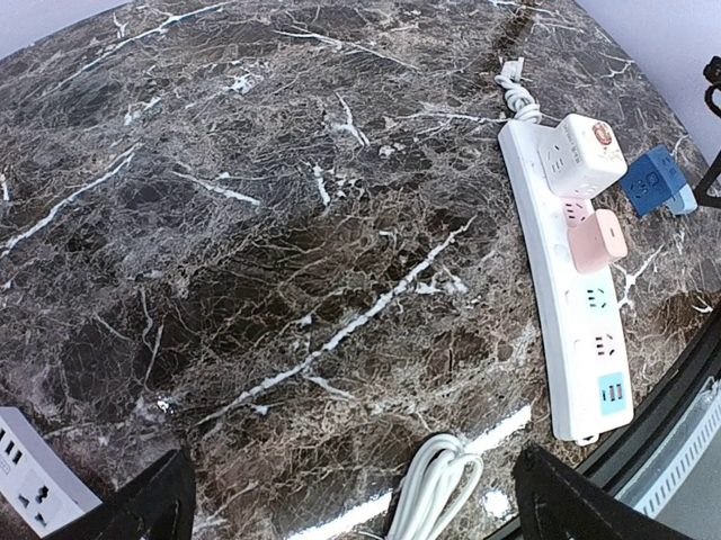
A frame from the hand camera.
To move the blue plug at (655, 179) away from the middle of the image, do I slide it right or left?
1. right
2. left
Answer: 1
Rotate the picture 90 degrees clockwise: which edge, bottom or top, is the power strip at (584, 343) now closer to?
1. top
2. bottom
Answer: 2
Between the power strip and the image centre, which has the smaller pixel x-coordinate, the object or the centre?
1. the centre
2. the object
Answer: 1
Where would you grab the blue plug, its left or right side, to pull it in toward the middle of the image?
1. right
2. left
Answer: 2
